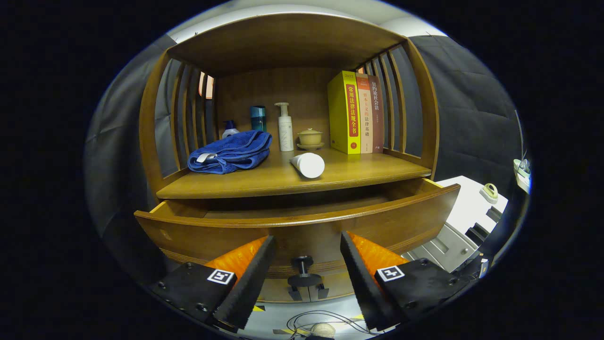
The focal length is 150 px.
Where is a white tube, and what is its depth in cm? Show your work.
Location: (308, 165)
Endpoints: (299, 172), (317, 154)
Span in pixels = √((317 - 299)² + (172 - 154)²) = 25 px
Physical span ≈ 3.9 cm
Depth = focal length · physical span / span in pixels = 150 · 3.9 / 25 = 23.4 cm
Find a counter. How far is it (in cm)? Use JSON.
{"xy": [368, 172], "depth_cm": 25.8}
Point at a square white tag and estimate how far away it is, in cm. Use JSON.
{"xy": [221, 276], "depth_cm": 6.1}
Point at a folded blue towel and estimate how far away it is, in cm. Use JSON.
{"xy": [231, 152], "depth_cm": 29.2}
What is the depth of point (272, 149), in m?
0.545
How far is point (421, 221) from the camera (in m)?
0.159
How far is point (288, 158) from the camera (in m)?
0.394
